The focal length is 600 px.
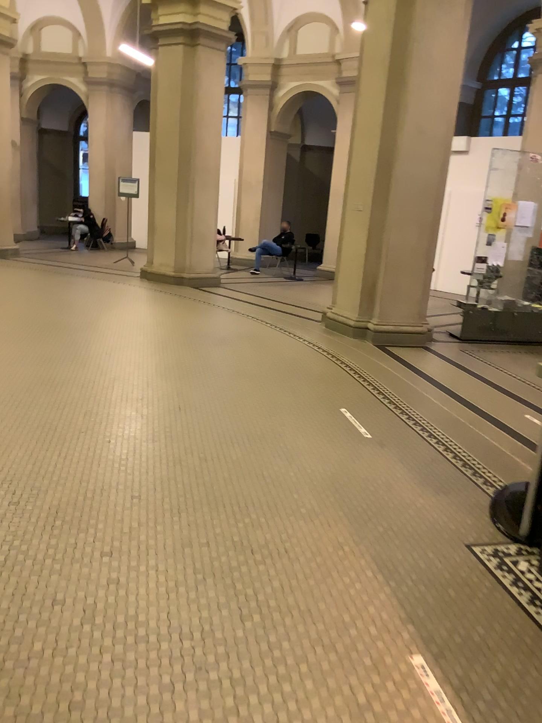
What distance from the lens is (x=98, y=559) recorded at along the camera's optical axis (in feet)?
8.47

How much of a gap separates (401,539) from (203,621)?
3.69ft

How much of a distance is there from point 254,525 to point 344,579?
56 cm

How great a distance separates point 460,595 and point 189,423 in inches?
86.4

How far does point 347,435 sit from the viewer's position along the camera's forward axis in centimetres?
423

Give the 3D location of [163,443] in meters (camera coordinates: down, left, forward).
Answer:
(0.57, 0.67, 3.81)

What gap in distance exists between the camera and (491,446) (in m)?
4.26

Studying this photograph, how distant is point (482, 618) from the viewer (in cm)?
242

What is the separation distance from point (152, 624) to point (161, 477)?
3.90 ft

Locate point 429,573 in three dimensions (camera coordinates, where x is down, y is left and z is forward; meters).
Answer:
(0.98, -0.71, 2.69)

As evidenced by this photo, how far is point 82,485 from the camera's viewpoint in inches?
126

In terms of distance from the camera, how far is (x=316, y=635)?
224cm

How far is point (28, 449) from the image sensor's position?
3.58 metres

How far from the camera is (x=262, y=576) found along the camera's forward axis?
2.57 m

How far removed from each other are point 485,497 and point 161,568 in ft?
6.49

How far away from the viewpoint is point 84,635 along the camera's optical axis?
2.14 m

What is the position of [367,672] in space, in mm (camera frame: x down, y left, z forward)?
(1103, -336, 2084)
